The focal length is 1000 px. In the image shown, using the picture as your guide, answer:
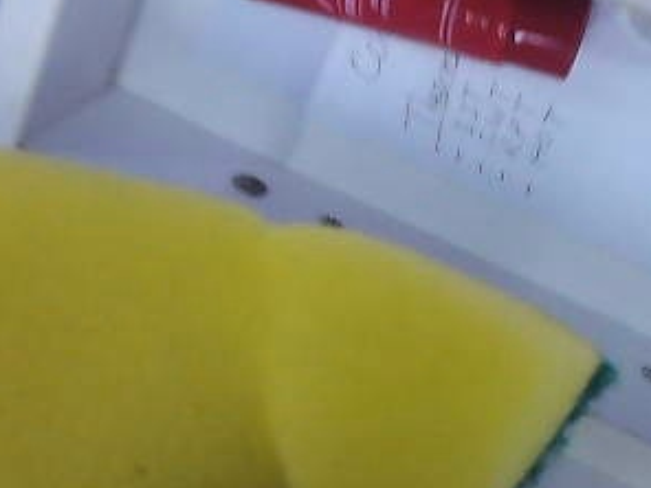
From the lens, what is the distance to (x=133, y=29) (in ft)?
1.21

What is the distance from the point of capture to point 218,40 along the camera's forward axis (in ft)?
1.19

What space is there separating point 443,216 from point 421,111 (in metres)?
0.04

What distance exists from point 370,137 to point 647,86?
101mm

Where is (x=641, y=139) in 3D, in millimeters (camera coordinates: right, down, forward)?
(110, -36, 338)

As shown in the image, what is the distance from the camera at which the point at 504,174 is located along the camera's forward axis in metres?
0.36

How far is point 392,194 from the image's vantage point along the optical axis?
1.218 feet

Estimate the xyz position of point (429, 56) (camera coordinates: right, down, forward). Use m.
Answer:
(0.036, -0.066, 0.344)

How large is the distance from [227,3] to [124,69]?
4.9 cm

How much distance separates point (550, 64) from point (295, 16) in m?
0.09

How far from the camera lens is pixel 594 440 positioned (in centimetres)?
32.8

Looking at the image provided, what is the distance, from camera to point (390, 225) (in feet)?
1.22

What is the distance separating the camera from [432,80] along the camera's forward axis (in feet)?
1.14

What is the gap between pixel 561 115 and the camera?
13.43 inches

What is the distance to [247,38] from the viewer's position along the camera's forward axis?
360 mm

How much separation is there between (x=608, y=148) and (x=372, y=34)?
0.09 metres

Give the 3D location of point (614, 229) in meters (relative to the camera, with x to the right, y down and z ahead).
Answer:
(0.105, -0.004, 0.355)
